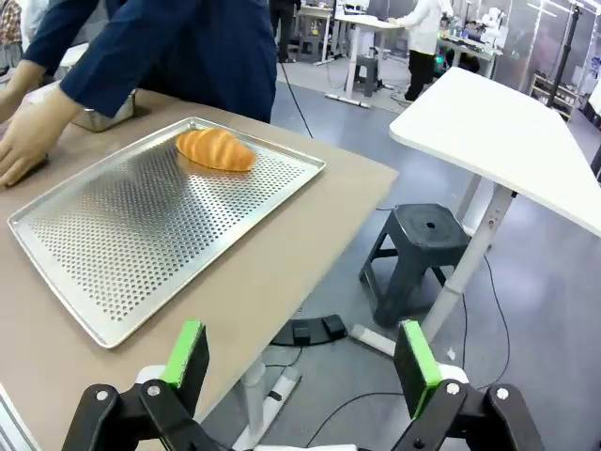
### Depth estimate for pixel column 508, row 34, please. Reply in plain English.
The z-distance from the camera to pixel column 508, row 34 is 404.4 cm.

### Need the farther of pixel column 328, row 294 and pixel column 57, row 101 from the camera. Reply in plain English.
Comparing pixel column 57, row 101 and pixel column 328, row 294, the more distant object is pixel column 328, row 294.

### Along the optical axis, what's the offset from pixel column 84, row 102 to pixel column 406, row 206? Reply in plain English.
From the camera, pixel column 406, row 206 is more distant than pixel column 84, row 102 by 85.9 cm.

### Checking: how far is pixel column 287, row 290 from my camera right now? Reply in plain English.
The camera sees pixel column 287, row 290 at a depth of 34.5 cm.

### distance camera pixel column 327, row 176
Reply in plain English.
Pixel column 327, row 176 lies at roughly 51.6 cm from the camera.

### How far do you reckon pixel column 406, row 206 is from pixel column 84, row 102? Reply in plain English.
Going straight from pixel column 406, row 206 to pixel column 84, row 102 covers 113.6 cm.

### Checking: how far is pixel column 508, row 34 from pixel column 328, row 294? Reply in plain English.
The real-world distance between pixel column 508, row 34 and pixel column 328, row 294 is approximately 534.1 cm.

